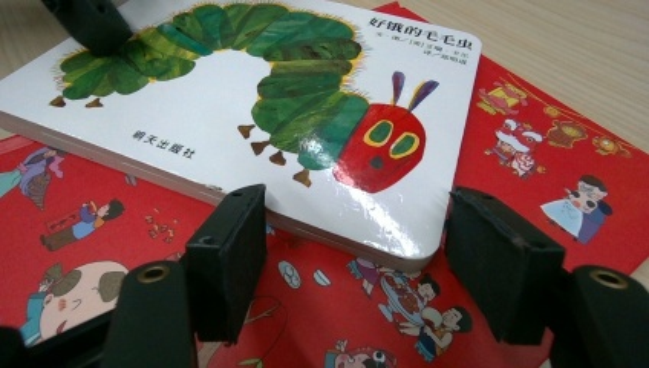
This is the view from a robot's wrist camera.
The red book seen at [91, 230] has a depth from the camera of 11.2 cm.
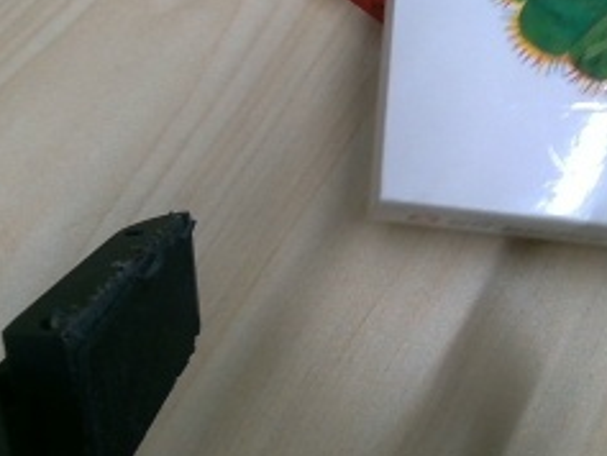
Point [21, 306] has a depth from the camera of 12.6 cm.
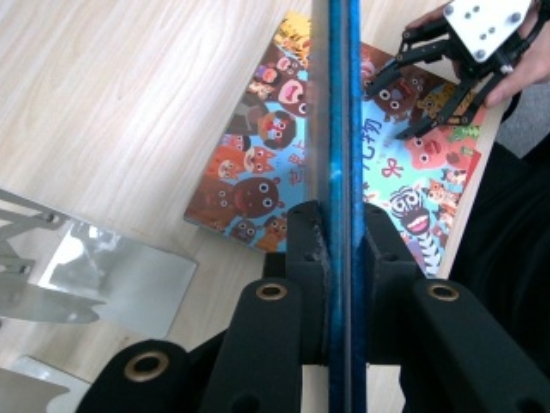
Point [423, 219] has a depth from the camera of 38.0 cm.
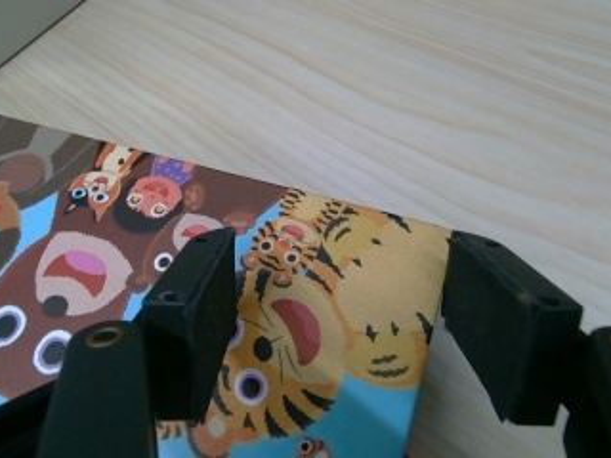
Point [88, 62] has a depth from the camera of 21.5 cm.
